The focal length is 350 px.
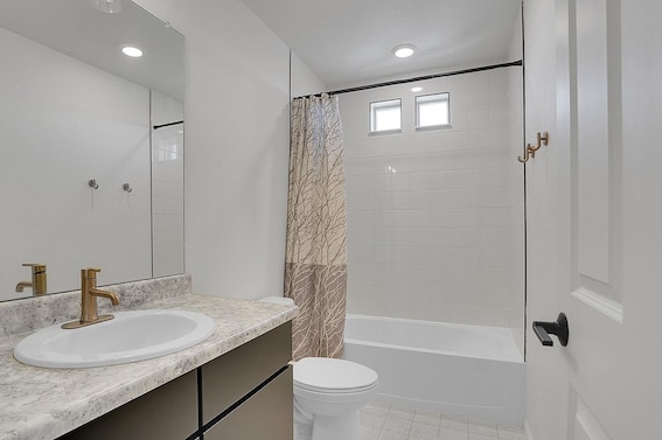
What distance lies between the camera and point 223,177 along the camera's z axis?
6.08 feet

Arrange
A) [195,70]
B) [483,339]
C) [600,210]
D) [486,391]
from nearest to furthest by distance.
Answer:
[600,210] → [195,70] → [486,391] → [483,339]

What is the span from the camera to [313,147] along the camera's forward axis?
2.47 m

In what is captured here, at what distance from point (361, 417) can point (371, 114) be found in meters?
2.46

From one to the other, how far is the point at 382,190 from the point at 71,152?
95.5 inches

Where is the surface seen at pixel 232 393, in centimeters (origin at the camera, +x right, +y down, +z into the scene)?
(-26, 46, 89)

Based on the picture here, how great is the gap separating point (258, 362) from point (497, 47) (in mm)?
2817

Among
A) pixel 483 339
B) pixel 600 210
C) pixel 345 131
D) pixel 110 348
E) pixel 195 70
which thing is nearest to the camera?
pixel 600 210

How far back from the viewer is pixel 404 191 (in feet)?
10.1

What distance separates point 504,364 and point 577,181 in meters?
1.76

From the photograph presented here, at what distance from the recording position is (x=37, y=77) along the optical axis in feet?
3.39

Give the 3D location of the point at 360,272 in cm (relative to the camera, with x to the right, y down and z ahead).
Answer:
(26, 49, 321)

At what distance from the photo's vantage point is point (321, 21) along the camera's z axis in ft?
7.48

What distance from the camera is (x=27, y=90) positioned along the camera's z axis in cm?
100

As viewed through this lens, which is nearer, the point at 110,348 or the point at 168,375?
the point at 168,375

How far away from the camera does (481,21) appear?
2.35 m

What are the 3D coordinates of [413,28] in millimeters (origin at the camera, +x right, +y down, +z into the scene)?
(549, -1280, 2391)

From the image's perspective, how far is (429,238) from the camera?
3010 millimetres

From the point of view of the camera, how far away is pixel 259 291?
218 cm

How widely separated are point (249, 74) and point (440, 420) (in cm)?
241

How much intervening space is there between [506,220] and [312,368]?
1.93 metres

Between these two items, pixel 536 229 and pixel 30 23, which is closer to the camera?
pixel 30 23

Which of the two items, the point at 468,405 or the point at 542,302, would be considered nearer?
the point at 542,302
